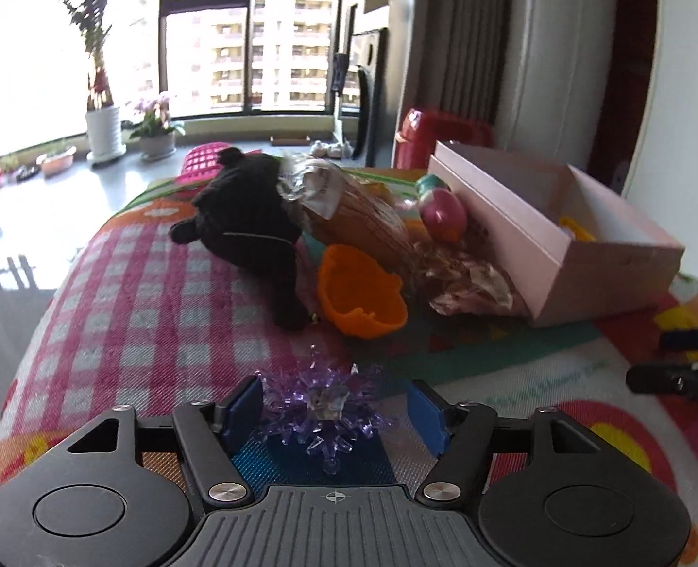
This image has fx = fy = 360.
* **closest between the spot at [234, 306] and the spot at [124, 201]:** The spot at [234, 306].
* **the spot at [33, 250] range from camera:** 120.8 centimeters.
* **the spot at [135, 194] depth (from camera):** 172.7 centimeters.
